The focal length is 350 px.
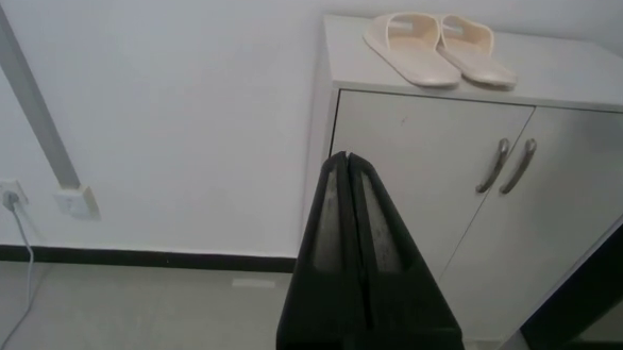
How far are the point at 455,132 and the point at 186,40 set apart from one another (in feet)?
1.44

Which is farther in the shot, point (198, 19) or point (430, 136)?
point (198, 19)

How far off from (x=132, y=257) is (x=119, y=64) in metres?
0.51

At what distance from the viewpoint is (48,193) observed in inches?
29.06

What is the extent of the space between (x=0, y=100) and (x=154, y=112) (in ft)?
0.86

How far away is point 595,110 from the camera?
384 mm

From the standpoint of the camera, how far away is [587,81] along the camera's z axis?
16.70 inches

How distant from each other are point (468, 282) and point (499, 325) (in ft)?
0.66

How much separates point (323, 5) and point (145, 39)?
11.48 inches

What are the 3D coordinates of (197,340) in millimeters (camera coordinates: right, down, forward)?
(-264, 382, 786)

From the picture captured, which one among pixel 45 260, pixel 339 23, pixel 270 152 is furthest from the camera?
pixel 45 260

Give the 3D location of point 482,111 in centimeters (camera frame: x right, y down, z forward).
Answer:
(18.7, -7.0, 37.5)

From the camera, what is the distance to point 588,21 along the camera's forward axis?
58.3cm

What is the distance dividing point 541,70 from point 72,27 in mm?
689

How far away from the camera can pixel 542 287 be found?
594 mm

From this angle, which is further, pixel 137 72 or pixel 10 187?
pixel 10 187

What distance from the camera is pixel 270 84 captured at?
0.61 metres

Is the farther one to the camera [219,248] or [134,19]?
[219,248]

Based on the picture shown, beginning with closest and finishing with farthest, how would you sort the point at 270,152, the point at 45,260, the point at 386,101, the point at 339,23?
1. the point at 386,101
2. the point at 339,23
3. the point at 270,152
4. the point at 45,260

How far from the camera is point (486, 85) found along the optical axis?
14.84 inches

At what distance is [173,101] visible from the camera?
24.58 inches

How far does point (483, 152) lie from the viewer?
0.41 metres

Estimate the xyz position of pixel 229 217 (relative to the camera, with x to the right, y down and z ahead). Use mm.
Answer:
(-193, 100, 805)
